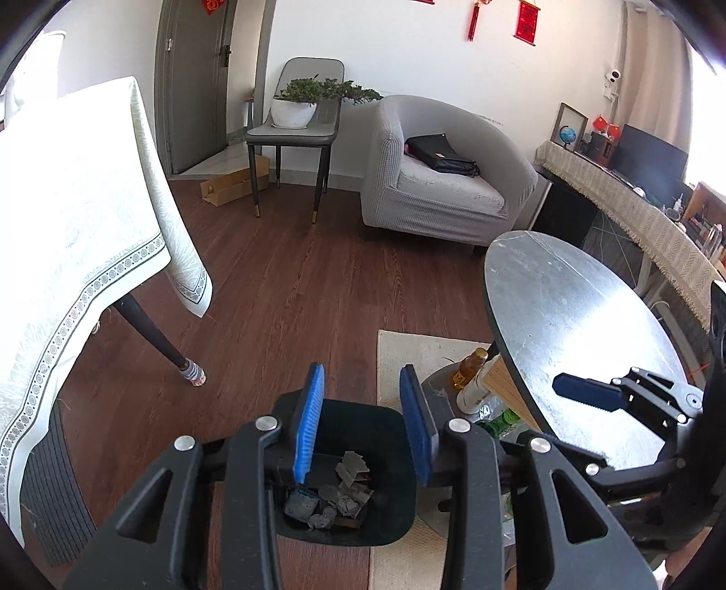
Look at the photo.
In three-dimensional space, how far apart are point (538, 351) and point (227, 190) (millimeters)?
about 1572 mm

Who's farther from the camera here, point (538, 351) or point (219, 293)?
point (219, 293)

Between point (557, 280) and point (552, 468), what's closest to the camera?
point (552, 468)

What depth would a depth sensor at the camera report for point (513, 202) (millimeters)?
about 1007 mm

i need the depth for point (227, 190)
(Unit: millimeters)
about 1328 mm

